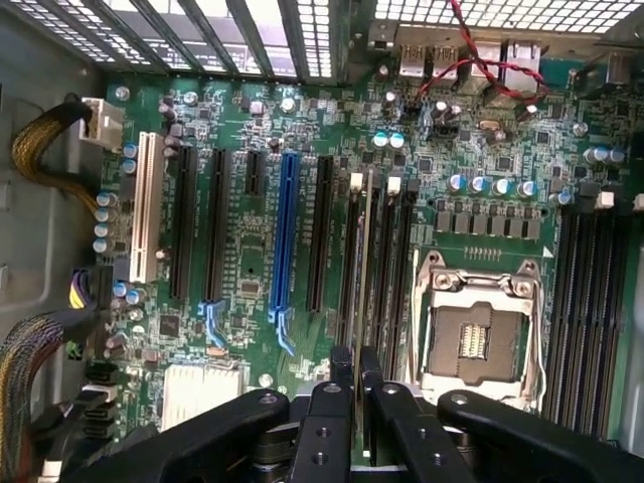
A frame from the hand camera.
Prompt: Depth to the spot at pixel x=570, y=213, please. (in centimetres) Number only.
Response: 22

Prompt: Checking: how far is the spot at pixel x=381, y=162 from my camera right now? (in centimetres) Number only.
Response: 23

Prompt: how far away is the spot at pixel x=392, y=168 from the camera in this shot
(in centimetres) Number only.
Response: 23

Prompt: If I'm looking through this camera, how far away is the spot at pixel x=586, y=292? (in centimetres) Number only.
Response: 23

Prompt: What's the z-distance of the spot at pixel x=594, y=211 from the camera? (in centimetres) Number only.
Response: 22

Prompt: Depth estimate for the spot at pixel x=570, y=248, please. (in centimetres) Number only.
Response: 22

